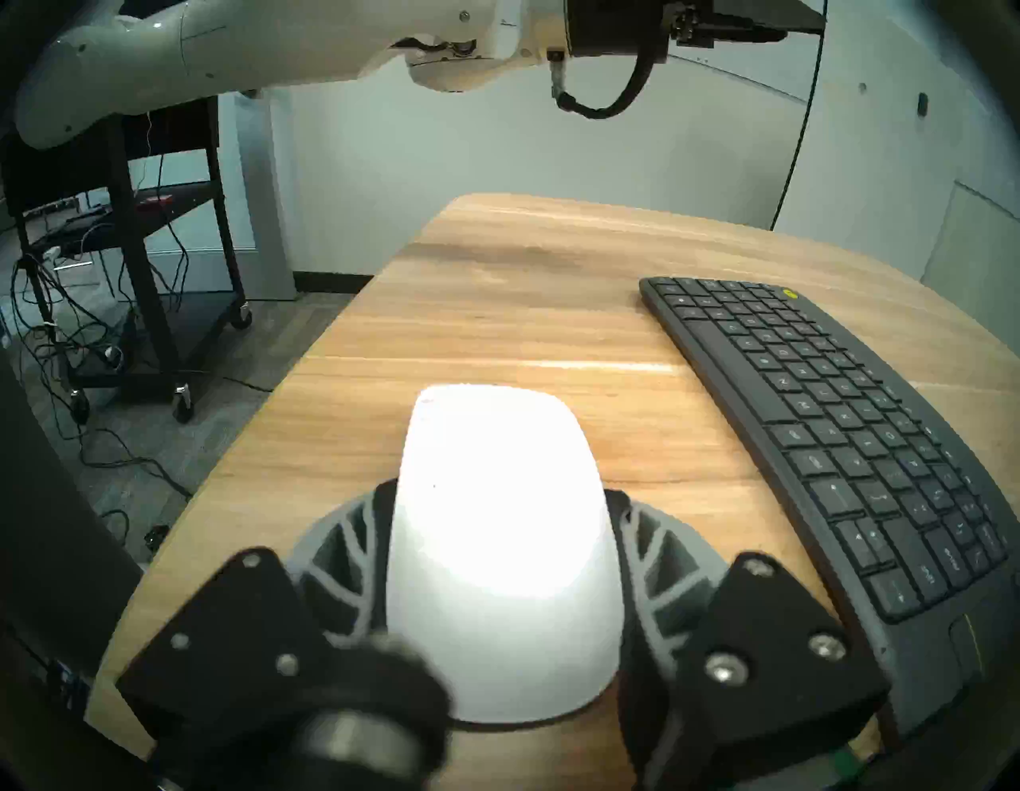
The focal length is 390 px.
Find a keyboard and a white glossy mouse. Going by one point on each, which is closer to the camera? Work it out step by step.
Keyboard: at (809, 396), depth ≈ 16.3 cm
White glossy mouse: at (504, 564), depth ≈ 8.5 cm
Depths: 8.5 < 16.3
Answer: white glossy mouse
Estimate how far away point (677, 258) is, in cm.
39.0
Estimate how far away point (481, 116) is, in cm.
151.1
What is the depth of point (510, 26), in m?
0.233
